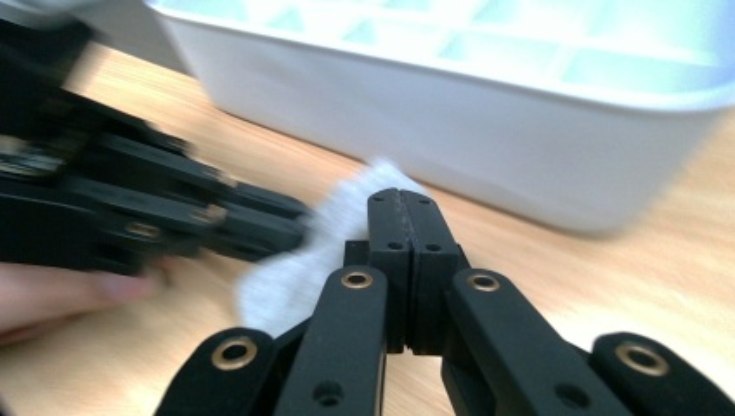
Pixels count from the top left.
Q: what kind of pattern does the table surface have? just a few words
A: light wood grain
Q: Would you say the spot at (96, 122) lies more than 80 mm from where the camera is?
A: yes
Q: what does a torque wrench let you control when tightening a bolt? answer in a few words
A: how tight it gets
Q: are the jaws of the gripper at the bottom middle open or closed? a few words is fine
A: closed, jaws together
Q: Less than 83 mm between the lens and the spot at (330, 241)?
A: no
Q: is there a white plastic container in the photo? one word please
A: yes
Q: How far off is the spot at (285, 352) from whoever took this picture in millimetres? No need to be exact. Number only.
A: 60
